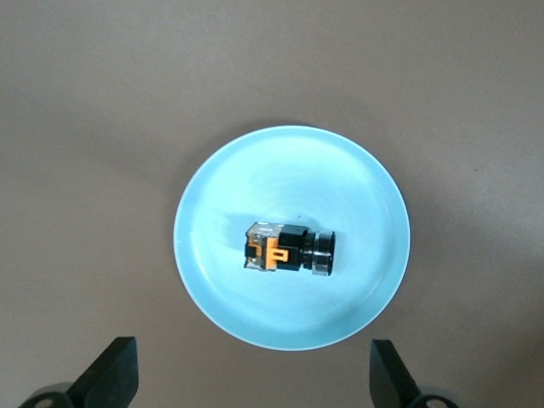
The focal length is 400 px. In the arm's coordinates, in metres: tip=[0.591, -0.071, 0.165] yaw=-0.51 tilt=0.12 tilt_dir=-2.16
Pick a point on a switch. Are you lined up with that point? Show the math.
Switch: pixel (287, 252)
Where the gripper would land: (266, 257)
Gap right in the image ≈ 0.016 m
Gap up in the image ≈ 0.004 m
Image right, in the arm's axes = (cos(yaw), sin(yaw)) = (cos(-0.51), sin(-0.51)) = (0.873, -0.488)
Image up, in the arm's axes = (-sin(yaw), cos(yaw)) = (0.488, 0.873)
Move = gap right × image right + gap up × image up = 0.016 × (0.873, -0.488) + 0.004 × (0.488, 0.873) = (0.016, -0.004) m
New position = tip + move = (0.591, -0.071) + (0.016, -0.004) = (0.607, -0.075) m
Distance to move = √(0.016² + (-0.004)²) = 0.016 m
Lined up (within 0.02 m)? 0.016 < 0.02, so yes
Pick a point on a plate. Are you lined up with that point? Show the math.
Plate: pixel (285, 176)
Where the gripper would land: (266, 257)
Gap right in the image ≈ 0.015 m
Gap up in the image ≈ 0.057 m
Image right, in the arm's axes = (cos(yaw), sin(yaw)) = (cos(-0.51), sin(-0.51)) = (0.873, -0.488)
Image up, in the arm's axes = (-sin(yaw), cos(yaw)) = (0.488, 0.873)
Move = gap right × image right + gap up × image up = 0.015 × (0.873, -0.488) + 0.057 × (0.488, 0.873) = (0.041, 0.042) m
New position = tip + move = (0.591, -0.071) + (0.041, 0.042) = (0.632, -0.029) m
Distance to move = √(0.041² + 0.042²) = 0.059 m
Lined up (within 0.02 m)? 0.059 ≥ 0.02, so no
